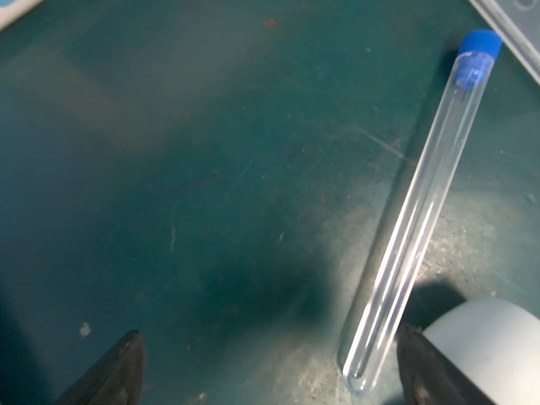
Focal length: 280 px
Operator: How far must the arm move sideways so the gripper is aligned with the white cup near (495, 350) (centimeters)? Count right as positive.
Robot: +8.0
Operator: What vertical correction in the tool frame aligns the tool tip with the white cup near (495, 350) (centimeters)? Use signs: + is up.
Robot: -0.6
